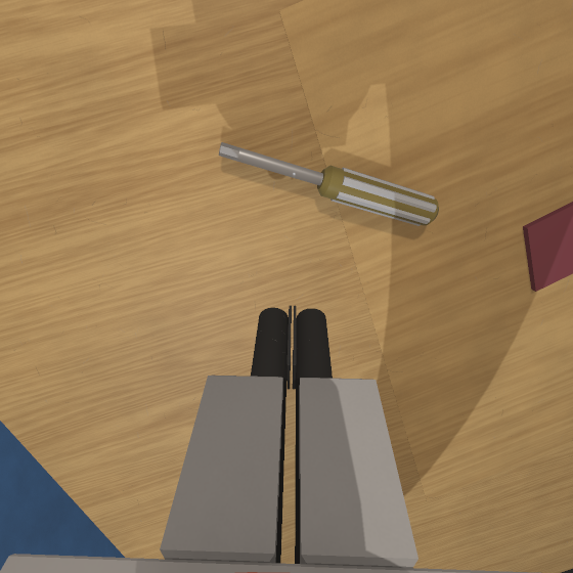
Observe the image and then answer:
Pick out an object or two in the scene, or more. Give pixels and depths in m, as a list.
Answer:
- screwdriver (349, 187): 0.178 m
- tile (549, 247): 0.231 m

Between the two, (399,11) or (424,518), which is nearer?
(399,11)

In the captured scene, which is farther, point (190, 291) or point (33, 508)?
point (33, 508)

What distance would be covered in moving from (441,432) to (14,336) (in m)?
0.348

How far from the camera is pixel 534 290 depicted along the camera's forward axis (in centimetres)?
24.6

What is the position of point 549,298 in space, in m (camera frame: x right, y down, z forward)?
(0.208, 0.009, 0.256)

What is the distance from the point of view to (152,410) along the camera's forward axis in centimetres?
24.3

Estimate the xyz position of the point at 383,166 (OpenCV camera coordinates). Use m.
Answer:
(0.058, -0.072, 0.194)

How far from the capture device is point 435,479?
33.1 centimetres

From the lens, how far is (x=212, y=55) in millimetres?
160

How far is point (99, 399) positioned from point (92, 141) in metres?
0.172

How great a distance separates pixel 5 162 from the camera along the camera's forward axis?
16.5 cm

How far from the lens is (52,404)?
22.8cm

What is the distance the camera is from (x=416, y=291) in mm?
234

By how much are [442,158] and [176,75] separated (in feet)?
0.515

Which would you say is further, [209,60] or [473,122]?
[473,122]

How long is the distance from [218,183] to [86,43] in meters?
0.084

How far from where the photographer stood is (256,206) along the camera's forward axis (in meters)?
0.193
